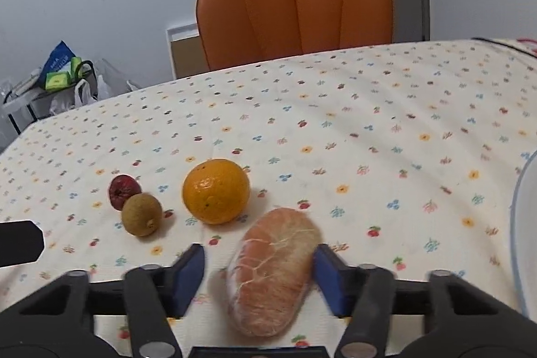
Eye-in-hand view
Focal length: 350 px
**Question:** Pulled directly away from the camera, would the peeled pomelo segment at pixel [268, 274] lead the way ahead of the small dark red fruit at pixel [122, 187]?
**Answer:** No

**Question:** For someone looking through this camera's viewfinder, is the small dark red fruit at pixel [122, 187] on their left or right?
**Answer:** Left

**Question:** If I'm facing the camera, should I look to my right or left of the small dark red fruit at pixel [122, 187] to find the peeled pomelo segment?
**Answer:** Left

